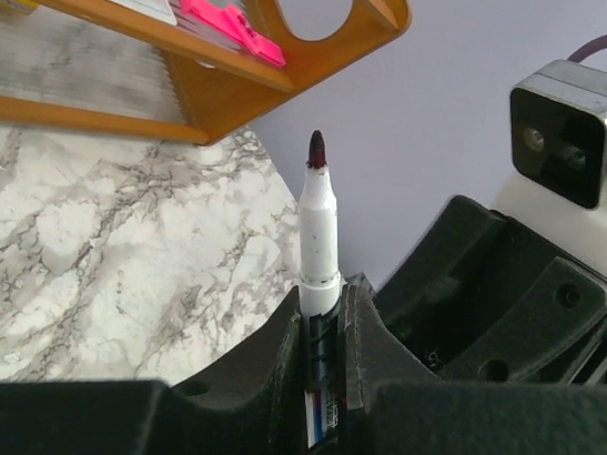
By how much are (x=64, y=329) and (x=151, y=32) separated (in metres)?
0.24

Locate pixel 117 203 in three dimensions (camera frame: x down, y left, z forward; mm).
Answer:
(-23, 181, 492)

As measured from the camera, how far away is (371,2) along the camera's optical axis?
421 mm

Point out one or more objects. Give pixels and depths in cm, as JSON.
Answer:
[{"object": "silvery-white pen", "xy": [319, 231], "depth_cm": 10.4}]

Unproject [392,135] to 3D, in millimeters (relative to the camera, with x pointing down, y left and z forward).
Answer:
(-143, -141, 747)

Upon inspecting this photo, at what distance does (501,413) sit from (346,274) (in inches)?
34.02

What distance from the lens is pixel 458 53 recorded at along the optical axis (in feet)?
2.18

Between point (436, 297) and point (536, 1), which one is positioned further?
point (536, 1)

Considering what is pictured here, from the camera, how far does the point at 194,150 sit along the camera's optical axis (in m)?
0.63

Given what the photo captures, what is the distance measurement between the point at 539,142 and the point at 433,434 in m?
0.17

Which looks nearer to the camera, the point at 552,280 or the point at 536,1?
the point at 552,280

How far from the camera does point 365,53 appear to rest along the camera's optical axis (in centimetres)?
50.9

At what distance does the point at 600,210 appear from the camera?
166 millimetres

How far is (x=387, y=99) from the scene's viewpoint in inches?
28.53

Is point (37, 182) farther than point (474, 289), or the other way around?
point (37, 182)

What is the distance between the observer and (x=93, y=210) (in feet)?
1.53

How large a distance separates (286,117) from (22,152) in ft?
1.42

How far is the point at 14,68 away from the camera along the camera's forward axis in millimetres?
449
